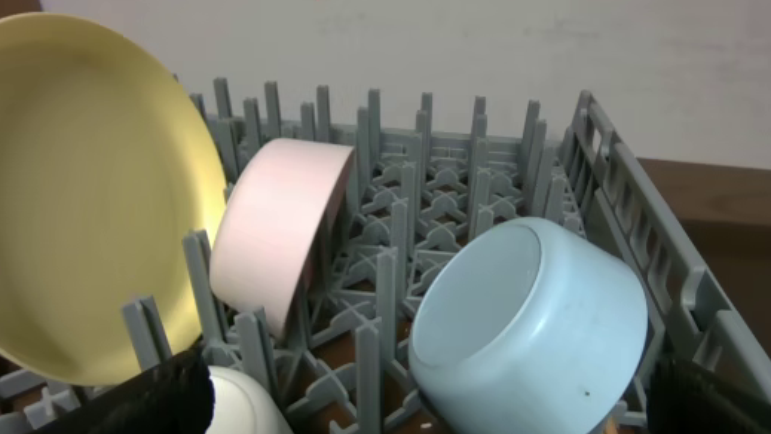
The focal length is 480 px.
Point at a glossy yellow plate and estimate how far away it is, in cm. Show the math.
Pixel: (85, 180)
Opposite edges: (84, 21), (84, 384)
Apparent span = 384 - 21 = 363 px
Physical span: about 17.7 cm
Depth = focal length * physical span / apparent span = 480 * 17.7 / 363 = 23.4 cm
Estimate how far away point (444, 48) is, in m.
0.563
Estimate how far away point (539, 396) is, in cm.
18.5
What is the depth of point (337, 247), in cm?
38.5
